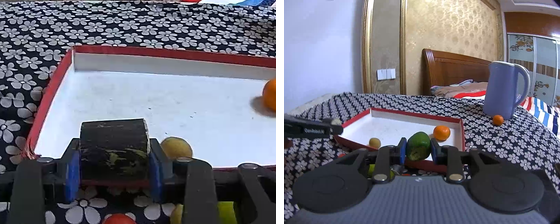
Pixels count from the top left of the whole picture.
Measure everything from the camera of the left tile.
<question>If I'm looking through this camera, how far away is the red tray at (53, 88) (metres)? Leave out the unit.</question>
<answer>0.304</answer>
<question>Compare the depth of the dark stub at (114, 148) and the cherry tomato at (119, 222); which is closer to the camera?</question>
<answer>dark stub</answer>
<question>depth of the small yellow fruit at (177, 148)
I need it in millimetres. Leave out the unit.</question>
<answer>256</answer>
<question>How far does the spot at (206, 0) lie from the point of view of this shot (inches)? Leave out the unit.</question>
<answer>41.9</answer>
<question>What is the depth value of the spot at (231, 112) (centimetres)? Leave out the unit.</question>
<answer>33.9</answer>
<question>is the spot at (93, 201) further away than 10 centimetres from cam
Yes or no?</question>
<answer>yes</answer>
